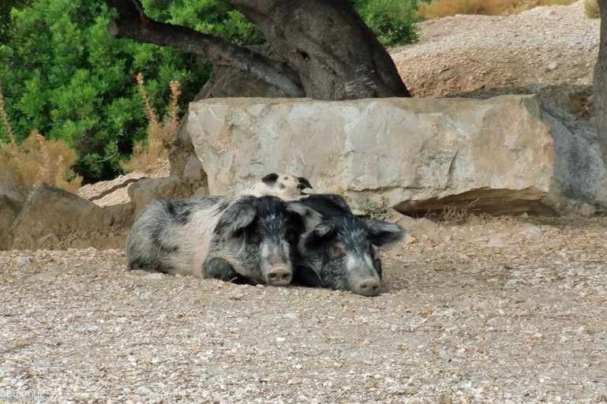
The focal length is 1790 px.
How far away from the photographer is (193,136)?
59.4 ft

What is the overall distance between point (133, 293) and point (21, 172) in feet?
45.0

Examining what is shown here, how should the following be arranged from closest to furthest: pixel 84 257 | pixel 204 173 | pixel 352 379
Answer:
pixel 352 379 < pixel 84 257 < pixel 204 173

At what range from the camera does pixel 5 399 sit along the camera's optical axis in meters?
7.43

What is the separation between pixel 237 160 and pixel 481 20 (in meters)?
18.2

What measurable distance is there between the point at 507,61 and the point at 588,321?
16.9m

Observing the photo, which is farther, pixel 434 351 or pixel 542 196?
pixel 542 196

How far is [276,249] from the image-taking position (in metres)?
12.1

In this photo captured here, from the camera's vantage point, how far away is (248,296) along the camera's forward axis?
1118 cm

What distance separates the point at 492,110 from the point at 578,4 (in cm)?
2002

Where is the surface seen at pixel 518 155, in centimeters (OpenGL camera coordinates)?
(196, 42, -1623)

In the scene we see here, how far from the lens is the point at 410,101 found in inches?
661

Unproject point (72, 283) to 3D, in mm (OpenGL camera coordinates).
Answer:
(-1586, -560, -12258)

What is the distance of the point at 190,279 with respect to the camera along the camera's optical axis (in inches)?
483

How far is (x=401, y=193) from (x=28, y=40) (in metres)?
12.4

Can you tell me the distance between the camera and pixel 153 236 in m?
13.5

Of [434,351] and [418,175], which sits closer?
[434,351]

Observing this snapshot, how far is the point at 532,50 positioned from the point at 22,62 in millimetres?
10633

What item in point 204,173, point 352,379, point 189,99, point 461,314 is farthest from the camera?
point 189,99

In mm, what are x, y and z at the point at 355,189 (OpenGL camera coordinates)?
(486, 114, -16687)

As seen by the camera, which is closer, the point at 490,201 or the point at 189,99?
the point at 490,201

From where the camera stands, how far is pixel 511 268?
13548 millimetres

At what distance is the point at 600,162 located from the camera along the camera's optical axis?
62.9ft
